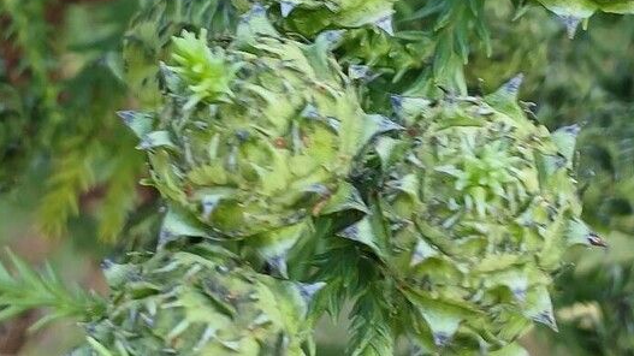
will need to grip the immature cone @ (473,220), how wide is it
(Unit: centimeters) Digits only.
2.1
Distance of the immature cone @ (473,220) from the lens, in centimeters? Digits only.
12.5
